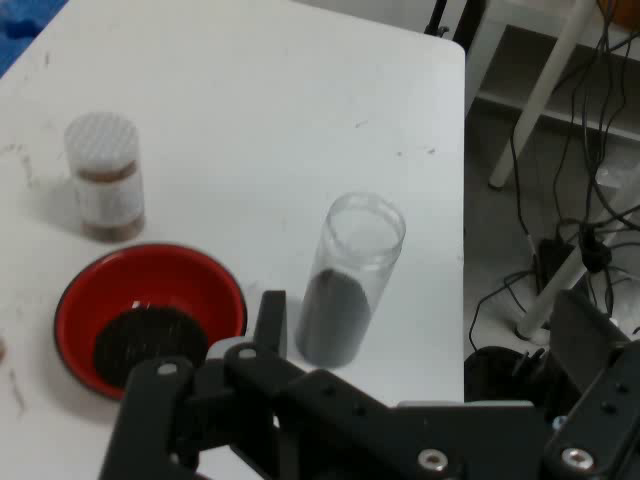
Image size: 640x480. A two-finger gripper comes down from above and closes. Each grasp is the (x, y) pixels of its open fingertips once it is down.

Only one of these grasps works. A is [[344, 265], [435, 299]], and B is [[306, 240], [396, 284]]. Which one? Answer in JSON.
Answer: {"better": "B", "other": "finger_hits_object"}

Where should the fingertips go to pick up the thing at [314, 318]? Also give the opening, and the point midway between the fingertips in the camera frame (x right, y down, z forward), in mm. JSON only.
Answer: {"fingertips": [[309, 230], [408, 264]], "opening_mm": 82, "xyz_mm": [30, 7, 477]}

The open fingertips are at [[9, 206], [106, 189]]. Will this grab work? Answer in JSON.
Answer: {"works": false, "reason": "finger_hits_object"}

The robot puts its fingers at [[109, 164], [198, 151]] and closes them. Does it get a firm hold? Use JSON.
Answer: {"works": false, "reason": "finger_hits_object"}

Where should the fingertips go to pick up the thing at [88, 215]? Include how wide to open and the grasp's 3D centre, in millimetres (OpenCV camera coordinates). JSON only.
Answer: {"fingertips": [[56, 165], [151, 156]], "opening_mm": 84, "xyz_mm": [-203, -74, 574]}

